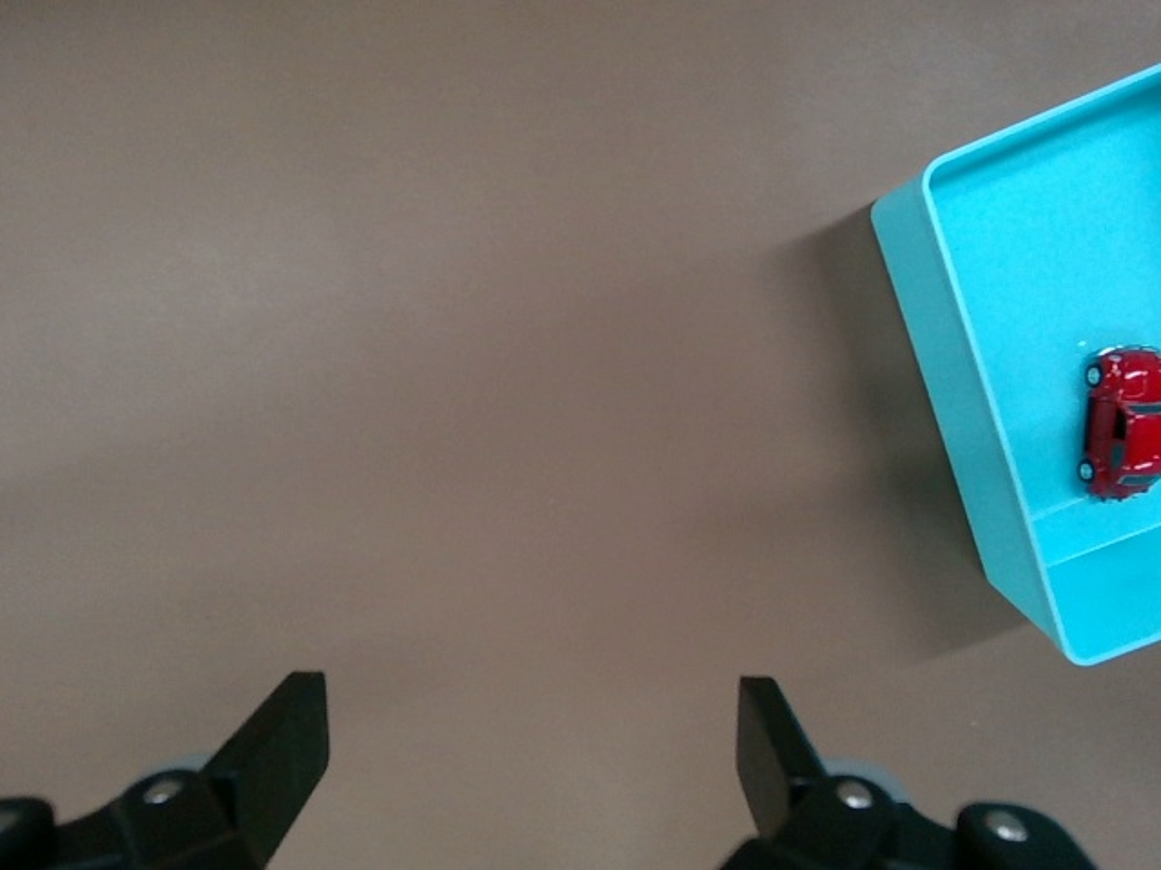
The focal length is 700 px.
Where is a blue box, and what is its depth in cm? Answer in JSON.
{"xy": [1022, 245], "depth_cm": 47.8}
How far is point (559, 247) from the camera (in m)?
0.477
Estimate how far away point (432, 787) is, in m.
0.553
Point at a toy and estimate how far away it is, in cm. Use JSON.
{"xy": [1121, 425], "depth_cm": 47.2}
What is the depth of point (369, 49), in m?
0.454
